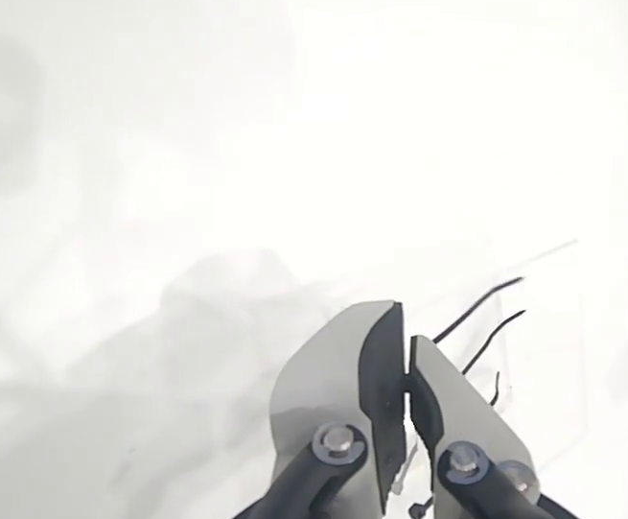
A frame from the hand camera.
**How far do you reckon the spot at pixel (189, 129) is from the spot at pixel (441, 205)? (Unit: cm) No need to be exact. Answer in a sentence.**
The segment joining the spot at pixel (189, 129) and the spot at pixel (441, 205) has a length of 10 cm.

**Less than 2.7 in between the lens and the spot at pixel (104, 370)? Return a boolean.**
False

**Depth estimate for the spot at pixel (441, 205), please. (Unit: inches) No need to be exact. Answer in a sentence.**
From the viewpoint of this photo, the spot at pixel (441, 205) is 8 in away.

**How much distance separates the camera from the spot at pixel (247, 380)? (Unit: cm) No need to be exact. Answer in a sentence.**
The camera is separated from the spot at pixel (247, 380) by 16 cm.

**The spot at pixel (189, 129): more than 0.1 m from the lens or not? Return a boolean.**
True

